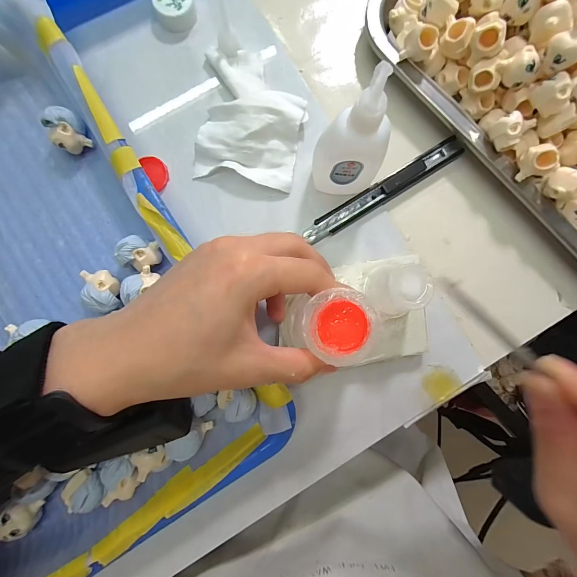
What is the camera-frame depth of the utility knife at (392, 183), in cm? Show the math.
Edge pixels: (304, 239), (460, 143)
True size across the line of sight ≈ 13.4 cm
Size in the image = √((460 - 304)² + (239 - 143)²) = 183 px
Focal length ≈ 290 px
Distance from the camera = focal length × true size / size in the image = 290 × 13.4 / 183 = 21.2 cm
